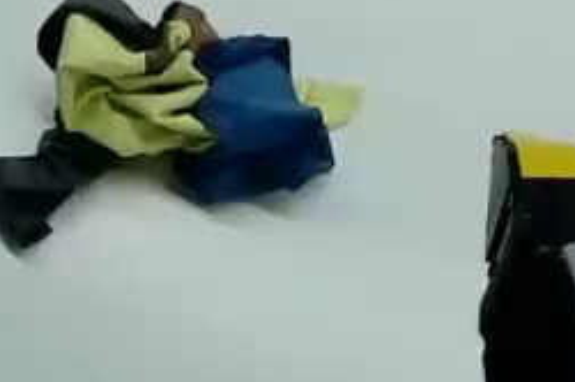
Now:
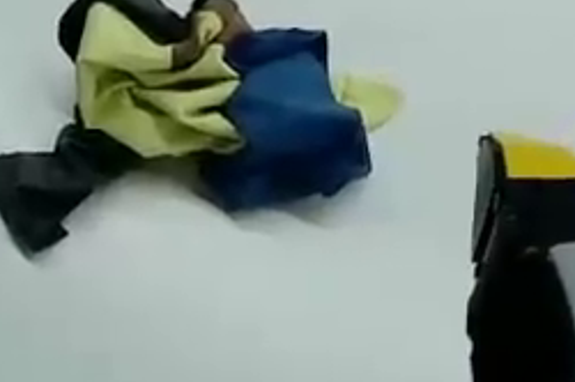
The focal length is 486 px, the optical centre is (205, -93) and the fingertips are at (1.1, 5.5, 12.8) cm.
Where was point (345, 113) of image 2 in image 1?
[307, 112]
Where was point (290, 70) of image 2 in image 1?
[255, 74]
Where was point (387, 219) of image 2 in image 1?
[355, 212]
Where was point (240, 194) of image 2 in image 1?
[212, 189]
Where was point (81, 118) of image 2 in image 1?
[62, 121]
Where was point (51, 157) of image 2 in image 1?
[34, 160]
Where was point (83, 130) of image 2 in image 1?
[64, 133]
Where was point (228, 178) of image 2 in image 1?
[201, 174]
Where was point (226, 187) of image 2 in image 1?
[199, 183]
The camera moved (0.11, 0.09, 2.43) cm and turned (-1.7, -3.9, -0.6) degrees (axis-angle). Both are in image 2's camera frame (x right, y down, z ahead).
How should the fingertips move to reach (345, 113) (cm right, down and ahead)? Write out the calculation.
Match in image 1: (307, 112)
Lens distortion: too large to triangulate
Depth by eye: about 25.9 cm
Right of the camera: about 8.2 cm
Down from the camera: about 12.1 cm
From the fingertips = (right, down, depth) - fingertips = (8.2, 12.1, 25.9) - (1.1, 5.5, 12.8) = (7.1, 6.6, 13.1) cm
Would closing now pinch that exact spot? no
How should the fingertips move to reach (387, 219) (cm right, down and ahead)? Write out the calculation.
Match in image 1: (355, 212)
Lens distortion: too large to triangulate
Depth by eye: about 23.4 cm
Right of the camera: about 11.0 cm
Down from the camera: about 18.9 cm
From the fingertips = (right, down, depth) - fingertips = (11.0, 18.9, 23.4) - (1.1, 5.5, 12.8) = (9.9, 13.4, 10.6) cm
Would closing now pinch that exact spot? no
